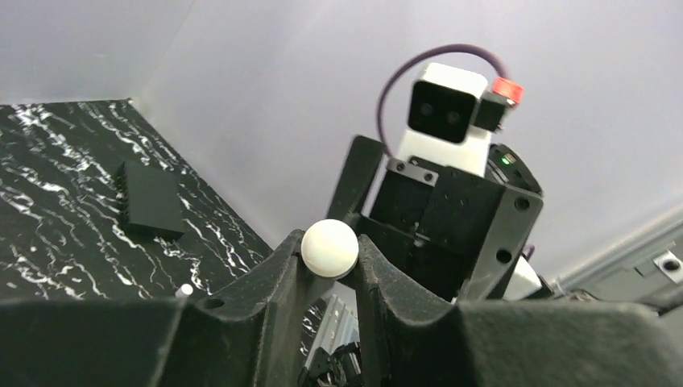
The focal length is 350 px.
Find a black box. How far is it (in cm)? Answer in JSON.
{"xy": [148, 185], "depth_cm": 67.0}
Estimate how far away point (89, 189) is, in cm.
59.4
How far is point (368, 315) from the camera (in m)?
0.082
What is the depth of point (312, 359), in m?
0.716
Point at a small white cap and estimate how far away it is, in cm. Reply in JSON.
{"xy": [330, 241], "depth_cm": 10.5}
